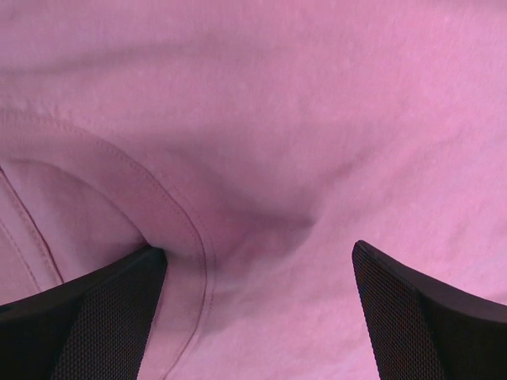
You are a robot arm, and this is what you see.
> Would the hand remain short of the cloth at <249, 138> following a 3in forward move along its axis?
no
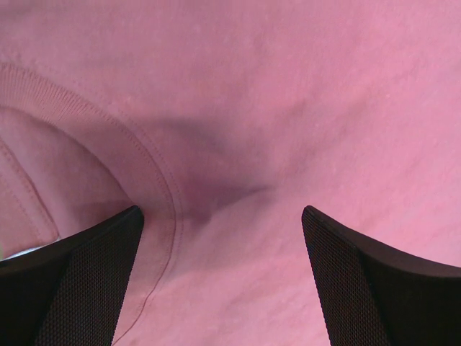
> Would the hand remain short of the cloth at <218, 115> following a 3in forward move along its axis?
no
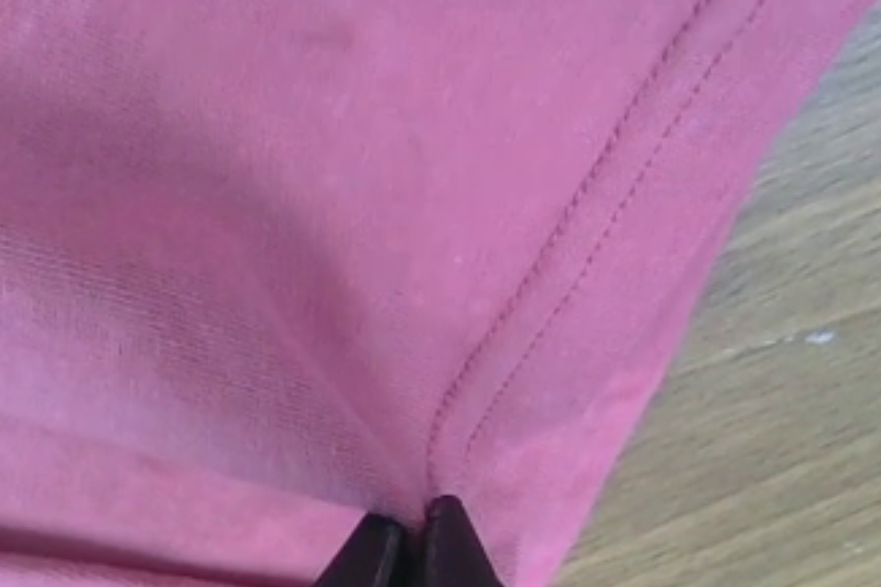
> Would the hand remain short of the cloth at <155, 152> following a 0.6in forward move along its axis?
yes
